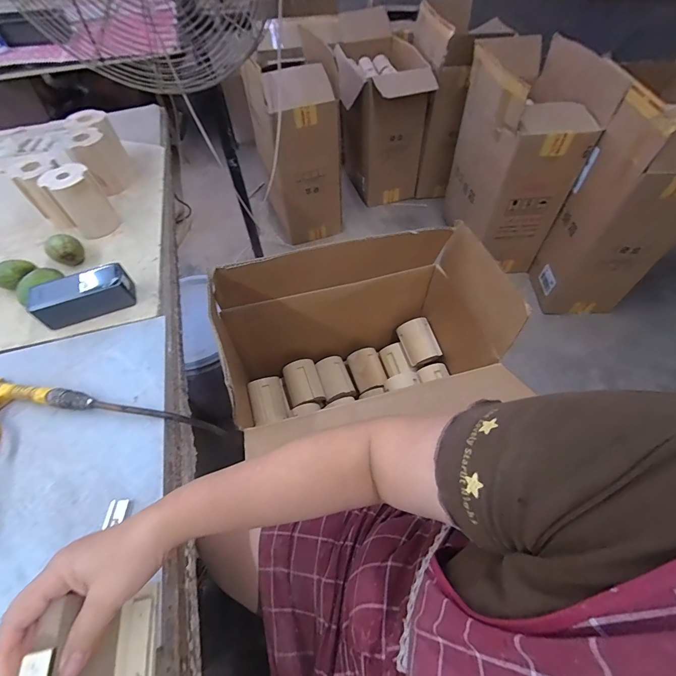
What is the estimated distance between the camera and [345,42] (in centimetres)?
159.8

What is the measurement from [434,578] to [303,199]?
1456 millimetres

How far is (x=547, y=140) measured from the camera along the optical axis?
3.500 feet

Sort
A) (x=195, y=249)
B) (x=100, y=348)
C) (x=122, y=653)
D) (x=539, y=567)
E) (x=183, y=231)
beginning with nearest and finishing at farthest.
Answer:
(x=539, y=567) → (x=122, y=653) → (x=100, y=348) → (x=195, y=249) → (x=183, y=231)

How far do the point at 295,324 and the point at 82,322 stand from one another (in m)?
0.380

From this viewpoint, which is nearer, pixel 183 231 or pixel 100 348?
pixel 100 348

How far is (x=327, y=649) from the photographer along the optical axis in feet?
1.188

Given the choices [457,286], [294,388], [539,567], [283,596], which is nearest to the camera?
[539,567]

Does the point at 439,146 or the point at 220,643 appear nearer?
the point at 220,643

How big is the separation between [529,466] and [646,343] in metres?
1.422

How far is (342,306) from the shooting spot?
2.525 ft

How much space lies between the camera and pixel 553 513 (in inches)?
6.29

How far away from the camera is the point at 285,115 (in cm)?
119.3

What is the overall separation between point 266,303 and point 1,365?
405mm

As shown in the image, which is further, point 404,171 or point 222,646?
point 404,171

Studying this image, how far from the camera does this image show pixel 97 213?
2.022 feet

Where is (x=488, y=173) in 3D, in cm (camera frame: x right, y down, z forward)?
(50.9, -55.6, 118.3)

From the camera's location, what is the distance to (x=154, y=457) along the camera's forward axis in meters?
0.411

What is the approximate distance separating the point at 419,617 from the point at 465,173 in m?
1.396

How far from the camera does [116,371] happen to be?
487 mm

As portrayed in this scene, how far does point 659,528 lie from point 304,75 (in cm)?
136.4

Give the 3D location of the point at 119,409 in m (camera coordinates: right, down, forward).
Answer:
(-0.271, 0.089, 0.436)

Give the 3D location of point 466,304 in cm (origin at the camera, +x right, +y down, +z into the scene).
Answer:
(25.5, -6.6, 69.5)
